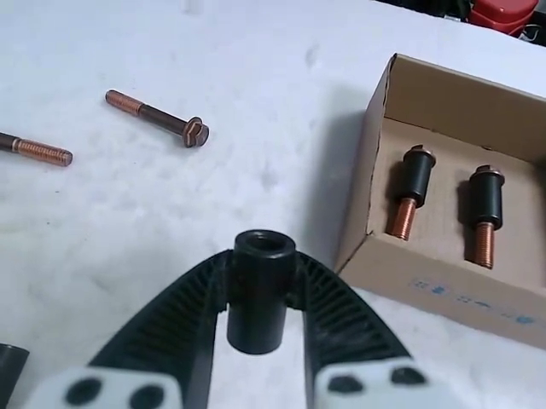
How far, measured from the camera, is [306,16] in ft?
1.120

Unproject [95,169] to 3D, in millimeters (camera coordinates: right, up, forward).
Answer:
(-106, 21, 222)

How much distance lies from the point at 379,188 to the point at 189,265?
0.409ft

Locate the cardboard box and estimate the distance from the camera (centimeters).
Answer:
(367,170), 20.8 centimeters

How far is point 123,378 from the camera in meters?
0.075

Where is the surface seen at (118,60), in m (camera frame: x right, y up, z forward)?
(-0.116, 0.103, 0.275)

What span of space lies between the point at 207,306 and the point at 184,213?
11.8cm

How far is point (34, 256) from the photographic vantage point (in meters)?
0.189

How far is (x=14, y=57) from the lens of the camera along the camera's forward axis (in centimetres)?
26.4

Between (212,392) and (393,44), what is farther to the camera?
(393,44)

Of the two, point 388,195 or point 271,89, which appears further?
point 271,89

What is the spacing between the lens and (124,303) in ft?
0.601

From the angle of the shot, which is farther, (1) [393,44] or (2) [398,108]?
(1) [393,44]

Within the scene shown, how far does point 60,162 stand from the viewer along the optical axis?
0.701 ft

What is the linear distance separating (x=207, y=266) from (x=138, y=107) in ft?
0.514

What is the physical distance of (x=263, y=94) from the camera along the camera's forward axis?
10.93 inches

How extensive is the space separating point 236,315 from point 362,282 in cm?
8.8

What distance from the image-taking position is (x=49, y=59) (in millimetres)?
267
